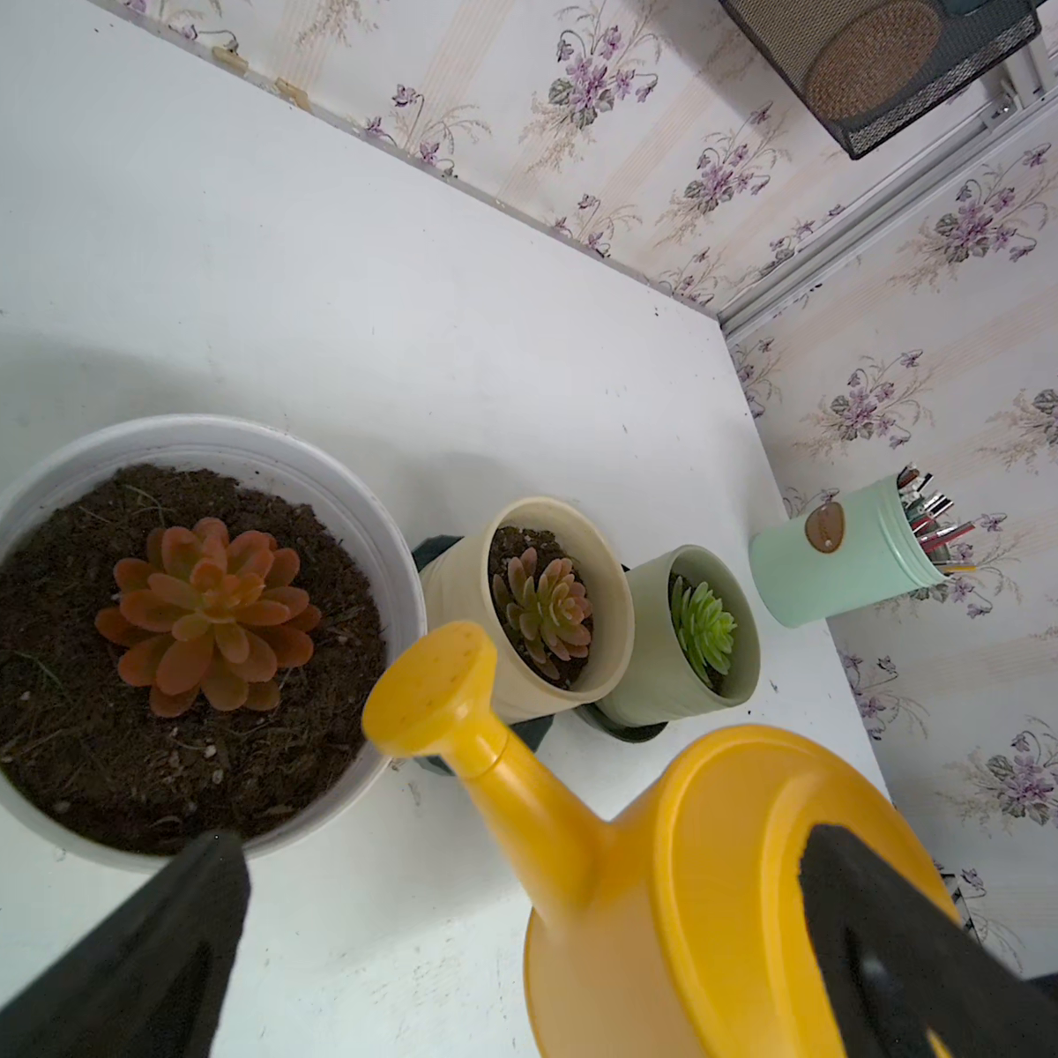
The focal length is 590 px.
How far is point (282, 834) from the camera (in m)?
0.179
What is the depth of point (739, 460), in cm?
72.7
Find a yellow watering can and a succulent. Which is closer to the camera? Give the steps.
Yellow watering can: at (671, 953), depth ≈ 13.9 cm
Succulent: at (212, 619), depth ≈ 18.0 cm
Depths: 13.9 < 18.0
Closer to the camera: yellow watering can
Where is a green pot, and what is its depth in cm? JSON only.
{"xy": [659, 692], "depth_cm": 37.2}
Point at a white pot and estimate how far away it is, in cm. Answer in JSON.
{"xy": [242, 450], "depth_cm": 21.6}
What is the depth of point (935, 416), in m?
0.732
